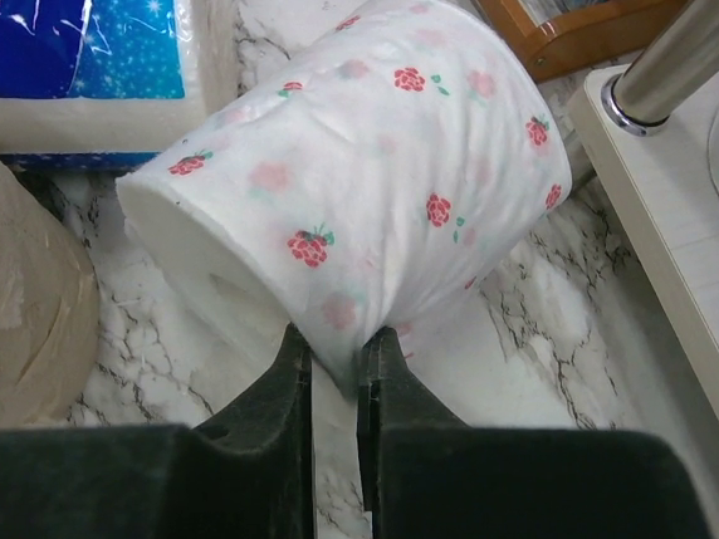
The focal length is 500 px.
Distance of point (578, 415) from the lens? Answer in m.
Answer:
0.223 metres
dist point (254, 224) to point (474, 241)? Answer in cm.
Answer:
7.0 centimetres
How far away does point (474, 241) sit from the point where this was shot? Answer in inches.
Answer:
5.9 inches
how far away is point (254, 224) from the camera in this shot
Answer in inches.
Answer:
4.5 inches
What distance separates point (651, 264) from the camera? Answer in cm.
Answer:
19.1 centimetres
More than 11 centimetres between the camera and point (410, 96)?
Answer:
Yes
